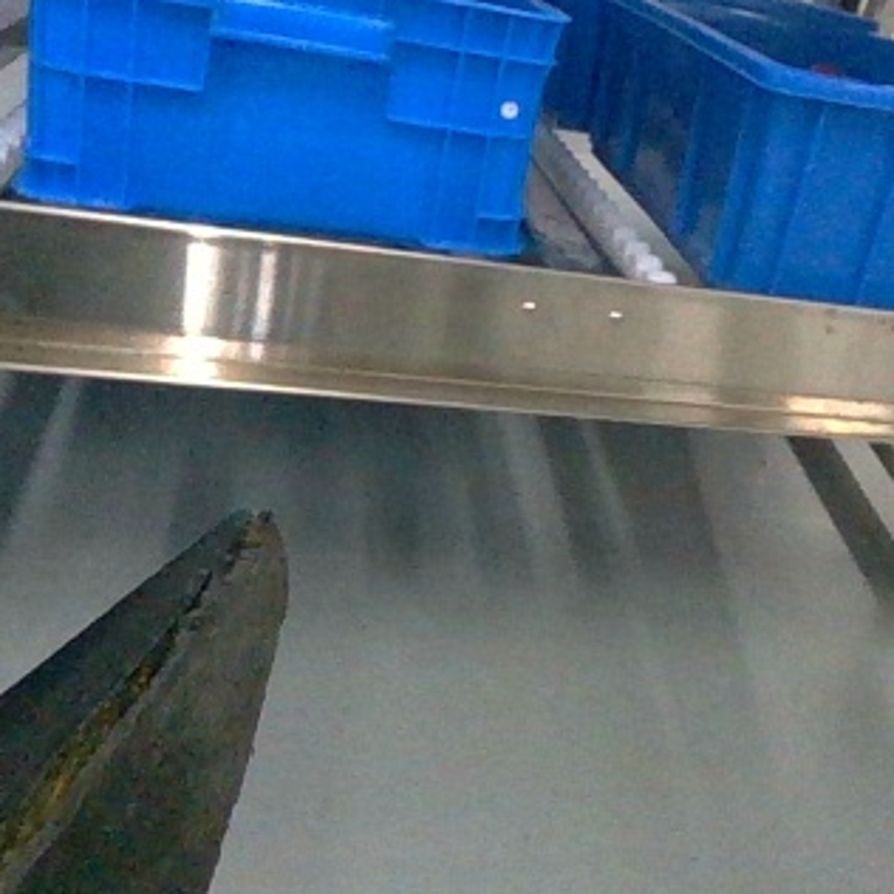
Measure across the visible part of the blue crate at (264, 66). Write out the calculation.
Actual size ≈ 28.0 cm
Edge pixels: (33, 39), (538, 100)
Size in pixels = √((538 − 33)² + (100 − 39)²) = 509 px
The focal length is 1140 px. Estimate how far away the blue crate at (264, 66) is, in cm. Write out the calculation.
Distance from the camera = focal length × actual size ÷ size in pixels = 1140 × 28.0 ÷ 509 = 62.7 cm
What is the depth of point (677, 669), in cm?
99.3
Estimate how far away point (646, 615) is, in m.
1.048
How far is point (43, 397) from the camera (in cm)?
111.1
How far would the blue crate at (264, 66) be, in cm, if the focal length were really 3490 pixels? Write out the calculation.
Distance from the camera = focal length × actual size ÷ size in pixels = 3490 × 28.0 ÷ 509 = 192.0 cm
